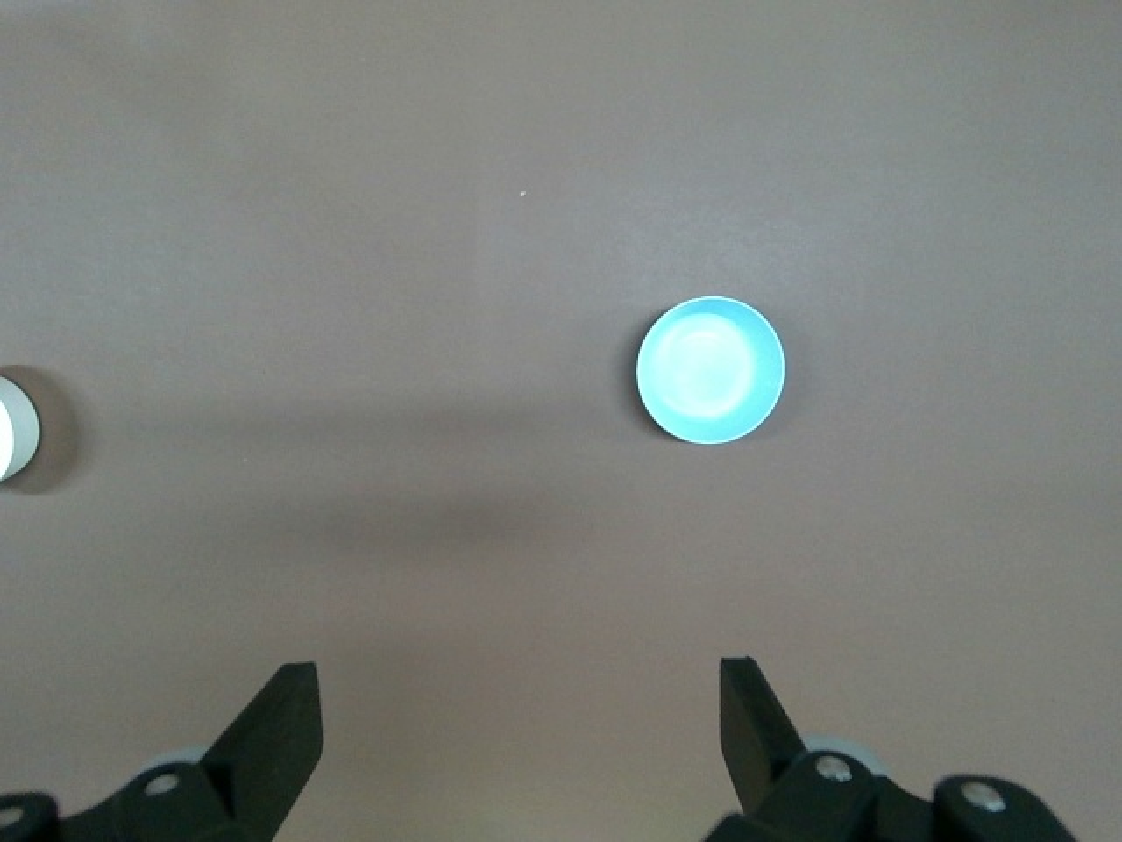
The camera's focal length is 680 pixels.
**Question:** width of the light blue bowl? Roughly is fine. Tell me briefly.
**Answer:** The light blue bowl: about 12 cm.

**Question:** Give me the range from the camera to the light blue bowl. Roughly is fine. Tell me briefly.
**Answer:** 59 cm, roughly.

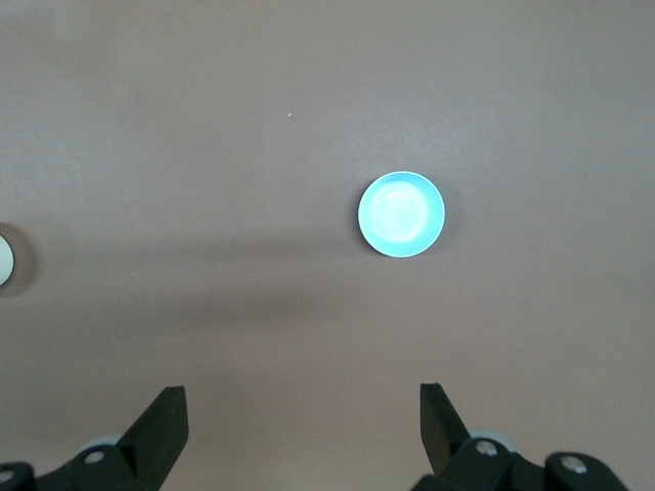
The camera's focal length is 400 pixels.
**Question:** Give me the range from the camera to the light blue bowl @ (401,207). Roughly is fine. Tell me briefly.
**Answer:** 59 cm, roughly.

